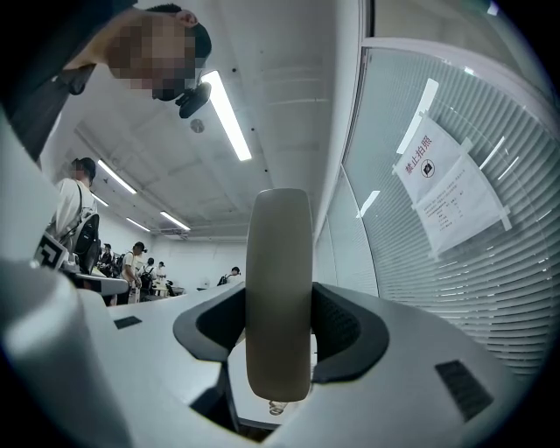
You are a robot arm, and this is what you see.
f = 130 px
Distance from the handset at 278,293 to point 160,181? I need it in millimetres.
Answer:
~4829 millimetres
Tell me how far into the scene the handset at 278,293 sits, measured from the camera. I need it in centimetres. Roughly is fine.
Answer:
~9 centimetres
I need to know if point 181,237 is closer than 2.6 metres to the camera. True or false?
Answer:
false
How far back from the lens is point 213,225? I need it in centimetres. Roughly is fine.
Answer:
~420 centimetres
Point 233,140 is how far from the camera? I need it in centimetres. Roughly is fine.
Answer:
~148 centimetres
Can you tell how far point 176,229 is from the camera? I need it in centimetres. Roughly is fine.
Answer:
~455 centimetres
